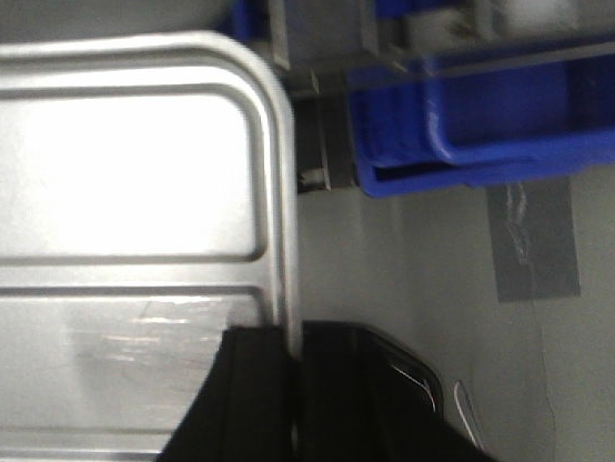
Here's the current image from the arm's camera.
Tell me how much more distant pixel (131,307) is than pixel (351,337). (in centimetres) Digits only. 2.1
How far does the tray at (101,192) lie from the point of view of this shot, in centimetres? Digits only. 12.6
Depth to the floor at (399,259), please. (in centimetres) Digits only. 95.4
